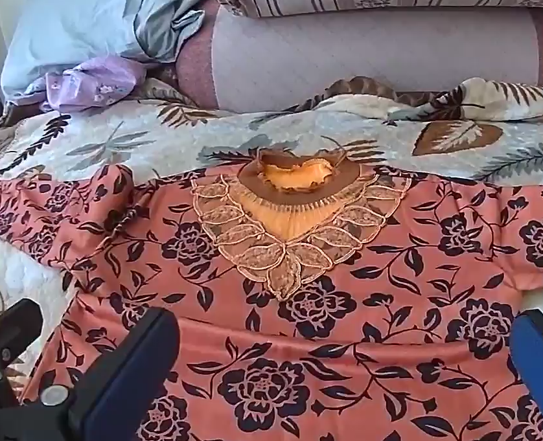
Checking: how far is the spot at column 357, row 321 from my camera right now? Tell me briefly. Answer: Approximately 0.349 m.
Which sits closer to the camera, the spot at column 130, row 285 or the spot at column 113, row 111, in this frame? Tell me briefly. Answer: The spot at column 130, row 285, I think.
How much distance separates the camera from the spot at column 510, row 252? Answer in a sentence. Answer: The depth is 0.363 m.
